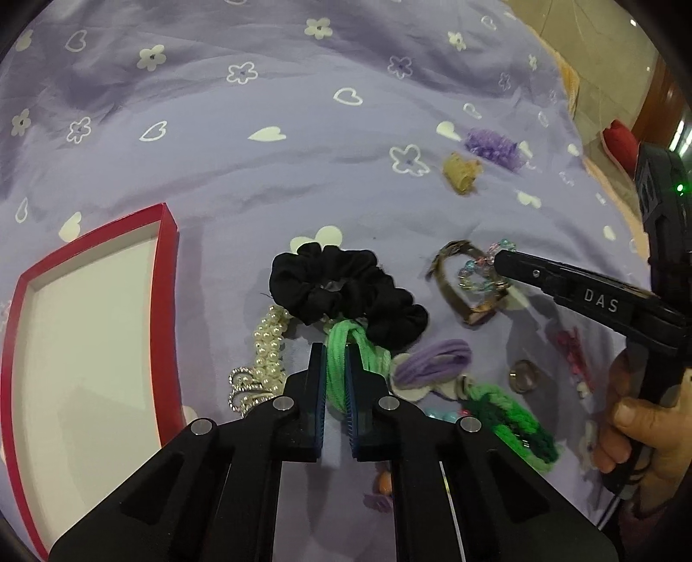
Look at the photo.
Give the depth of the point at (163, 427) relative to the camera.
9.1 cm
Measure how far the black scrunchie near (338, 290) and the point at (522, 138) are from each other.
53.8 cm
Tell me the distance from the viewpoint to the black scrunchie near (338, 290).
13.8 cm
